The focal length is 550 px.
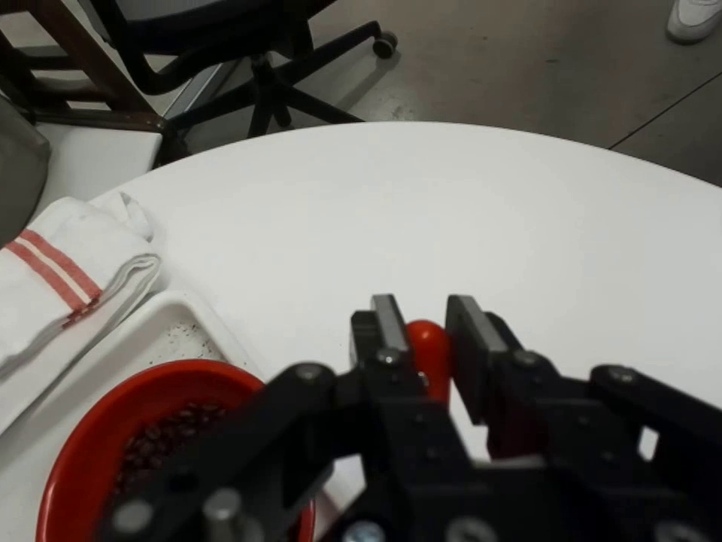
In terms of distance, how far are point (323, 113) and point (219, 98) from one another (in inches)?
11.55

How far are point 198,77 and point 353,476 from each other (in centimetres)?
151.7

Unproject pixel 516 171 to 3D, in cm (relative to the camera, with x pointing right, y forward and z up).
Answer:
(11.6, 42.6, 7.5)

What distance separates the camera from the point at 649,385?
124 mm

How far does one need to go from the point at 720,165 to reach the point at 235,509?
56.40 inches

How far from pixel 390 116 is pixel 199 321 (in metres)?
1.246

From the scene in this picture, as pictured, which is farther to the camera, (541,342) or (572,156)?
(572,156)

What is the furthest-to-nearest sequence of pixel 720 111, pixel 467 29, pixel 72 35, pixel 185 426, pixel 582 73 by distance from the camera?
pixel 467 29, pixel 582 73, pixel 720 111, pixel 72 35, pixel 185 426

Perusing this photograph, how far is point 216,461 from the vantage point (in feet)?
0.297

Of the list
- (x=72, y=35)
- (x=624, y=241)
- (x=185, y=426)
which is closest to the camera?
(x=185, y=426)

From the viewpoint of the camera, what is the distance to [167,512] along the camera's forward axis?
79mm

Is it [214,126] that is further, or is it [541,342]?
[214,126]

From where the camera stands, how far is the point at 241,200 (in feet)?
1.535

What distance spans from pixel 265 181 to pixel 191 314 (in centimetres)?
14.0

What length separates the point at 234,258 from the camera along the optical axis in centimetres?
44.1

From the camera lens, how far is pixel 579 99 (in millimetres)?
1413

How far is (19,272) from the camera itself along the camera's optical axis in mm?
414

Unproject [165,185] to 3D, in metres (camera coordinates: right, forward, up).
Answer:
(-0.179, 0.493, 0.078)

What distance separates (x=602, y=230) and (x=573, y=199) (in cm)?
3.1

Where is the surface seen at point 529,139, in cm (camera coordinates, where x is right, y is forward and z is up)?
(12.9, 43.9, 10.2)

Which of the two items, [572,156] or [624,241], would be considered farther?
[572,156]

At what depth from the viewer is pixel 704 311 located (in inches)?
13.80

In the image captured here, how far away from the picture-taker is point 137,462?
336mm
